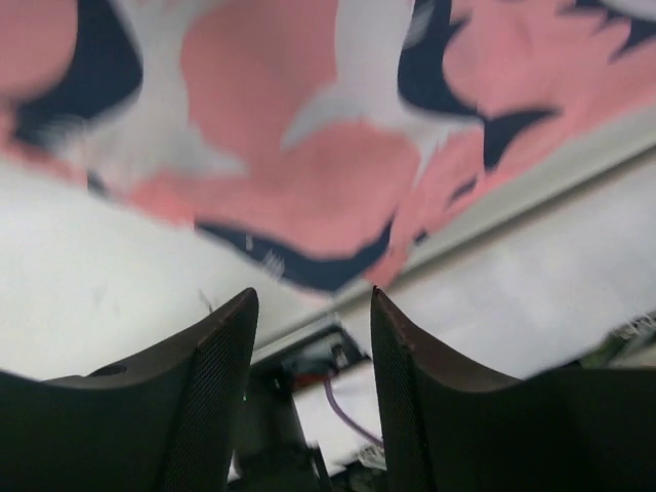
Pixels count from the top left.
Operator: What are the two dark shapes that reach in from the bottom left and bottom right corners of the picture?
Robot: They are the black fingers of the gripper.
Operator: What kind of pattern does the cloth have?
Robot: Large, curved multicolored shapes
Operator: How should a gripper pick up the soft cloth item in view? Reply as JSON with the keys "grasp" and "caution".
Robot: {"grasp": "pinch a loose fold or edge between the fingers", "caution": "lift slowly so it does not slip or snag"}
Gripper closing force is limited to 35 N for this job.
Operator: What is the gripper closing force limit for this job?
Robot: 35 N
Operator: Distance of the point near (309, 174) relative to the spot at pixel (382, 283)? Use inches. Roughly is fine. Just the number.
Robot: 5
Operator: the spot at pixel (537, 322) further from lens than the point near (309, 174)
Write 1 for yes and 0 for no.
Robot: 1
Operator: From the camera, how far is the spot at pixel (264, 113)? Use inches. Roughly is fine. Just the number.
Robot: 7
